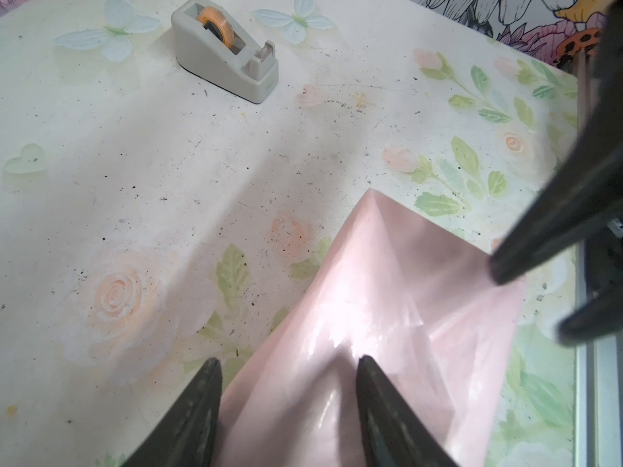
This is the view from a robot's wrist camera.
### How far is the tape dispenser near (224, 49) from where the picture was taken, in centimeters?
27.0

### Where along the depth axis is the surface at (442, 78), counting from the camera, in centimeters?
38.1

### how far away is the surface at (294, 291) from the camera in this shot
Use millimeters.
234

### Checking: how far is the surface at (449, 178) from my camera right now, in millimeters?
316

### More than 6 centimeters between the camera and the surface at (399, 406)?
Yes.

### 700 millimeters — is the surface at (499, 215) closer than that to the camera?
Yes.

